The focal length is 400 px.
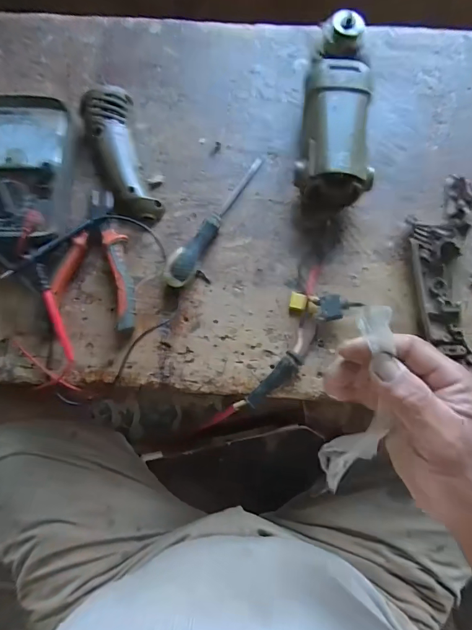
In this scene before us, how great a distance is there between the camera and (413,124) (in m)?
0.474

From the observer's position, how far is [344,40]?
0.417 metres

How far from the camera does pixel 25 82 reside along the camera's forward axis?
0.492 meters

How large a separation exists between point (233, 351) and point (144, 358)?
90mm

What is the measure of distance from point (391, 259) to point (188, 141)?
0.270 metres

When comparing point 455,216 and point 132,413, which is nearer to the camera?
point 455,216

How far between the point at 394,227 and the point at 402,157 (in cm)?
9.1

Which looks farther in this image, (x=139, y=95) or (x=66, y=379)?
(x=139, y=95)

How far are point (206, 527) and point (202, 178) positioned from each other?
39.0cm

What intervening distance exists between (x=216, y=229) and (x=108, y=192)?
0.127 m

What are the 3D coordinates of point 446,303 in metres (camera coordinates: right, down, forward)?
(0.211, -0.011, 0.400)

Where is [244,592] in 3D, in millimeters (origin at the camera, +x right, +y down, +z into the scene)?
(6, 215, 310)

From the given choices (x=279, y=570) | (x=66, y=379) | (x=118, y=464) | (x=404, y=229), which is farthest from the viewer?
(x=118, y=464)

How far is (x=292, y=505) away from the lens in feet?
1.736

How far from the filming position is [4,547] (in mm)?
434

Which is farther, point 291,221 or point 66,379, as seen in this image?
point 291,221

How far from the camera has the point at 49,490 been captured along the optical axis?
444mm

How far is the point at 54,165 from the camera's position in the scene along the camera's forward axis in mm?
408

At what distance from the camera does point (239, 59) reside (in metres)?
0.511

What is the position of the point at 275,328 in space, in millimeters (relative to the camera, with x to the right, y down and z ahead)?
(41, 14, 413)

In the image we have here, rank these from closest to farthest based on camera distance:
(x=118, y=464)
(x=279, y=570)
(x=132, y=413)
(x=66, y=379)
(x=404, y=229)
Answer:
(x=279, y=570) < (x=66, y=379) < (x=404, y=229) < (x=118, y=464) < (x=132, y=413)

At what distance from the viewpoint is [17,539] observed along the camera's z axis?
430mm

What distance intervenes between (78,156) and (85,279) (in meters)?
0.155
